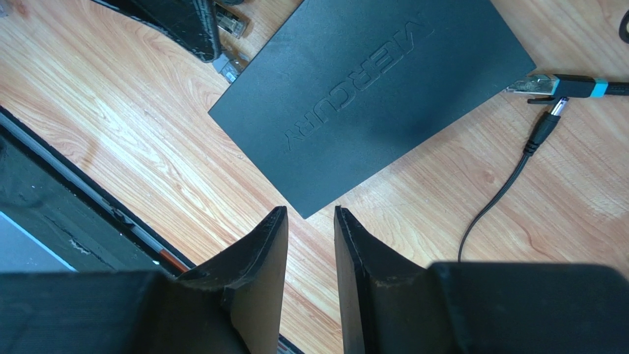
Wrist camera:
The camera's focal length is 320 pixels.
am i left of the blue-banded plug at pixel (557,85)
yes
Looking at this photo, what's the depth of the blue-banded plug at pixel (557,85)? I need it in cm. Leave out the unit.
16.2
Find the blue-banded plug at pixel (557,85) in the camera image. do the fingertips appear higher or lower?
lower
